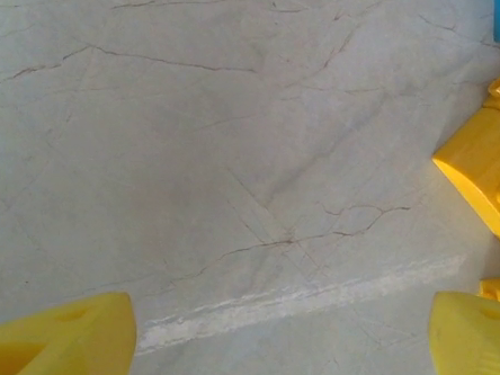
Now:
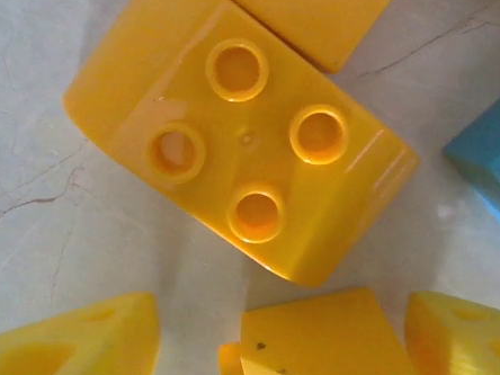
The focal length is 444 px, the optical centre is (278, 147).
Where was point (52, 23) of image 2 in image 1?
[429, 125]
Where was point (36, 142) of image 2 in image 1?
[409, 179]
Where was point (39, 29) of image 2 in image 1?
[423, 127]
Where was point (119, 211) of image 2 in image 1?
[437, 219]
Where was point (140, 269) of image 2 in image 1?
[439, 250]
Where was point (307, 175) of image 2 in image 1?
out of view
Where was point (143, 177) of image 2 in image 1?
[495, 202]
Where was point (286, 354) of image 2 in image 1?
out of view
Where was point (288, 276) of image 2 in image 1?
out of view
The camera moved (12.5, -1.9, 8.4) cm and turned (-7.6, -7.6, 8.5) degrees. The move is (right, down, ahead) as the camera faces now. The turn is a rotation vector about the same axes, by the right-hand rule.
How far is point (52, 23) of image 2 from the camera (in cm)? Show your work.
In image 1: (429, 125)
Lens distortion: small
With the camera's turn undone = (429, 125) rotated by (7.6, 7.6, -8.5) degrees = (492, 34)
Disparity in x = 492 − 52 = 440 px
Pixels from centre = 492 − 278 = 214 px
Depth = (focal length × move right − pixels from centre × move ahead) / disparity = (444 × 12.5 − 214 × 8.4) / 440 = (5550 − 1797.6) / 440 = 3752.4 / 440 = 8.5 cm
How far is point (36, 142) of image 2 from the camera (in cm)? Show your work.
In image 1: (409, 179)
Lens distortion: small
With the camera's turn undone = (409, 179) rotated by (7.6, 7.6, -8.5) degrees = (475, 95)
Disparity in x = 475 − 36 = 439 px
Pixels from centre = 475 − 278 = 197 px
Depth = (focal length × move right − pixels from centre × move ahead) / disparity = (444 × 12.5 − 197 × 8.4) / 439 = (5550 − 1654.8) / 439 = 3895.2 / 439 = 8.9 cm
